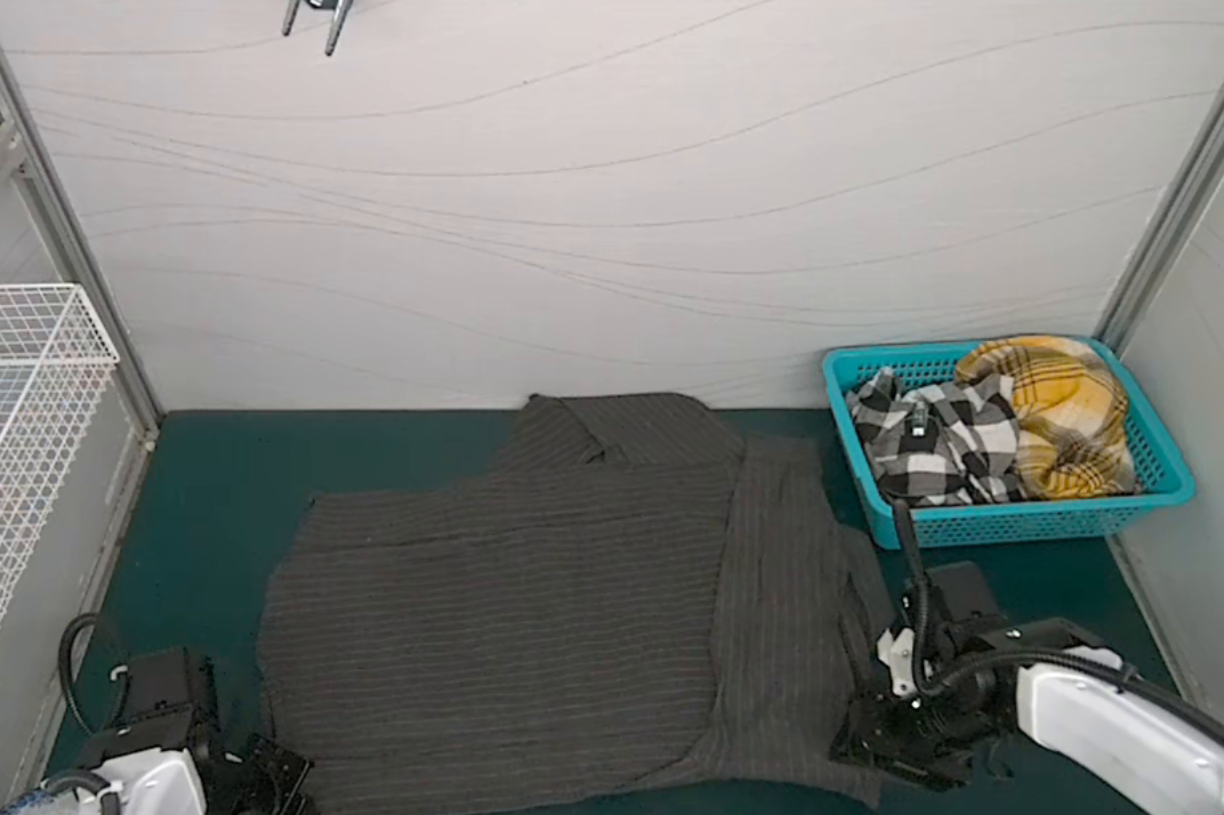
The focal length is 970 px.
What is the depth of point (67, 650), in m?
0.80
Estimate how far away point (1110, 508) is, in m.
1.05
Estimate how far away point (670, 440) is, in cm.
121.8
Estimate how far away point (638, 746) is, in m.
0.95
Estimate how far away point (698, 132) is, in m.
0.98
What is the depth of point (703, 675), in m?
0.98
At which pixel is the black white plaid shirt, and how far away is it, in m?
(951, 445), 1.086 m
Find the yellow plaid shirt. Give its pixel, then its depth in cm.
(1075, 441), 108.8 cm
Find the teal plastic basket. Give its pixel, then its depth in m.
(952, 442), 1.086 m
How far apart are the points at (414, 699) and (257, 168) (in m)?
0.58
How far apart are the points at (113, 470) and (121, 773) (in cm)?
73.0
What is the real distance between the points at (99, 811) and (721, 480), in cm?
78.8
